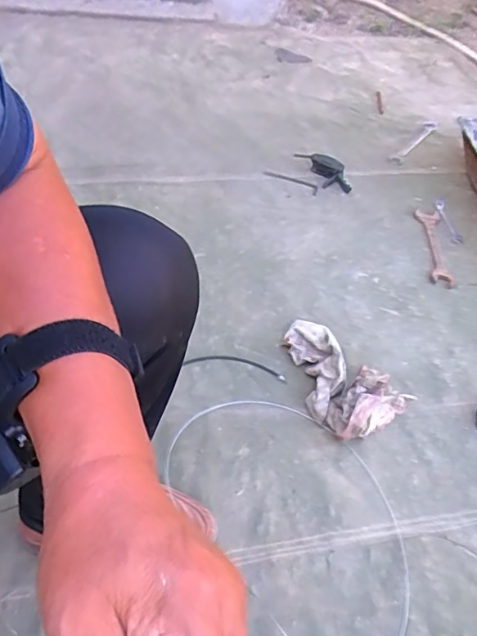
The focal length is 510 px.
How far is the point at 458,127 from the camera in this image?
1.369m

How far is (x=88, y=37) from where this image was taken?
5.475ft

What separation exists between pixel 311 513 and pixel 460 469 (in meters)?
0.256

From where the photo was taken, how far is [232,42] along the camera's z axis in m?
1.837

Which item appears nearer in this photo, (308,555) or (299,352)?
(308,555)

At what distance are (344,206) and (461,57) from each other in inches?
36.51

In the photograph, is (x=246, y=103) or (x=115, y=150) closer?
(x=115, y=150)

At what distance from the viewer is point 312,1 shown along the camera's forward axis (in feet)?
7.576

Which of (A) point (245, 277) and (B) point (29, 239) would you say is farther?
(A) point (245, 277)

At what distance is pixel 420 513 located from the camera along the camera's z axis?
736 mm

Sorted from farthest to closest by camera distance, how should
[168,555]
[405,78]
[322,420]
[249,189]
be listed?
1. [405,78]
2. [249,189]
3. [322,420]
4. [168,555]

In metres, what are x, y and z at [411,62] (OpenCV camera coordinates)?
(0.560, -0.817, 1.746)

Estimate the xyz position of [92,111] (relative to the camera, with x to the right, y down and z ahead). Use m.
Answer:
(-0.413, -0.574, 1.494)

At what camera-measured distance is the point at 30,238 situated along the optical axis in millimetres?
284

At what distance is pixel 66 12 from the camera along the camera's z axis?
67.94 inches

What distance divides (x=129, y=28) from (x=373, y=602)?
1.819 m

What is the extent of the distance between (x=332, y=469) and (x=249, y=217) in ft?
2.076

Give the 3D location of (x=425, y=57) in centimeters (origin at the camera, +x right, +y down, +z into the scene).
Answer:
(60.6, -83.4, 175.1)

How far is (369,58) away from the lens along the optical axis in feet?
5.739

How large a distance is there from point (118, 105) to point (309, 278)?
85.2 centimetres

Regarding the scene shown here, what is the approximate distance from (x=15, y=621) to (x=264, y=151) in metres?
1.158

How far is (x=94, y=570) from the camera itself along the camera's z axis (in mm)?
185

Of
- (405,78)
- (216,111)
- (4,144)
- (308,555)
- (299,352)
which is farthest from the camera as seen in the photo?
(405,78)
